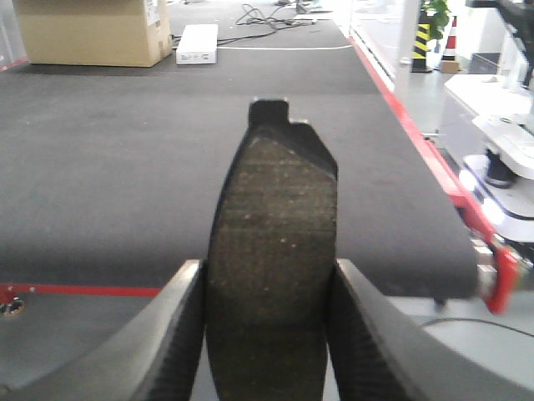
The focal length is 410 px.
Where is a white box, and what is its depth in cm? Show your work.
Pixel: (197, 46)
Edge pixels: (178, 44), (216, 44)
Apparent span = 216 - 178 = 38 px
Physical span: about 13.9 cm
Depth = focal length * physical span / apparent span = 410 * 13.9 / 38 = 150.0 cm
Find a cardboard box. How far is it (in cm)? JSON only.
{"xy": [86, 32], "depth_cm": 140.3}
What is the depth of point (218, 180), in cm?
73.3
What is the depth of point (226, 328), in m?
0.120
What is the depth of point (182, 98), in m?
1.144
